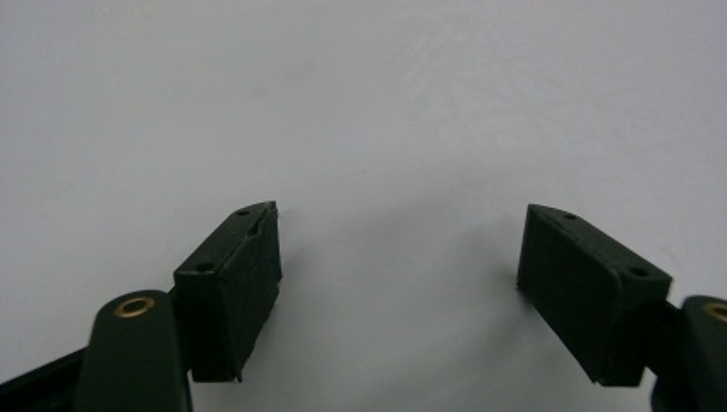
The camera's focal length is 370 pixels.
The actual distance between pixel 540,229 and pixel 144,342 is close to 9.7cm.
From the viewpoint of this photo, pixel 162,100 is 18.8cm away.
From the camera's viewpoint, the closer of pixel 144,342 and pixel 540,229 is pixel 144,342.
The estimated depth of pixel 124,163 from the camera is 17.0cm.
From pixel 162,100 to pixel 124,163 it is 4.0cm.
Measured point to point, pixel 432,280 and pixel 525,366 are 4.6cm apart.
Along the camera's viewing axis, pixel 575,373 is 13.8cm out.
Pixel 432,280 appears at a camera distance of 15.2cm.
